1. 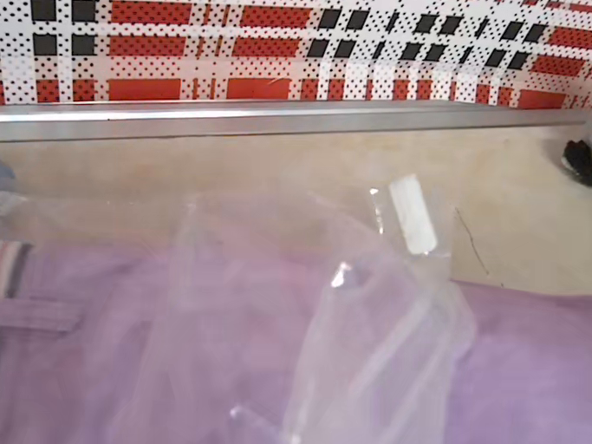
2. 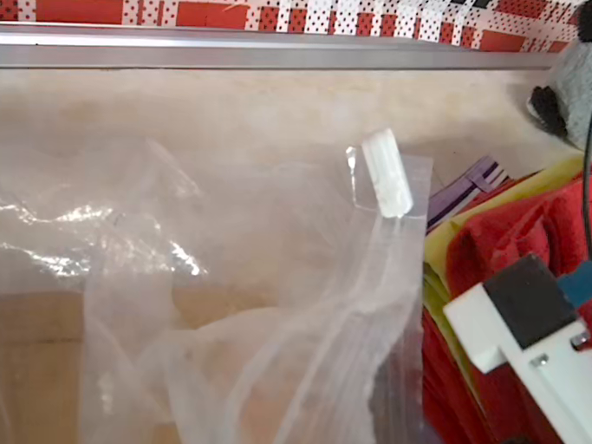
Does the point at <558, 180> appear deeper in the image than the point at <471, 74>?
No
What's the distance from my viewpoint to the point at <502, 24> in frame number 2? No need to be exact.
Roughly 69 centimeters
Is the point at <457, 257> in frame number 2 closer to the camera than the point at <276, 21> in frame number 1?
Yes
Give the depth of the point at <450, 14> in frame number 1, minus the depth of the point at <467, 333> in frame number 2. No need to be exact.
34 centimeters
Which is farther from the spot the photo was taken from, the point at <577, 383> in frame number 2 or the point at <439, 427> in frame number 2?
The point at <439, 427> in frame number 2
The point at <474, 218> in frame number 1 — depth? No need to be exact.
Roughly 55 centimeters
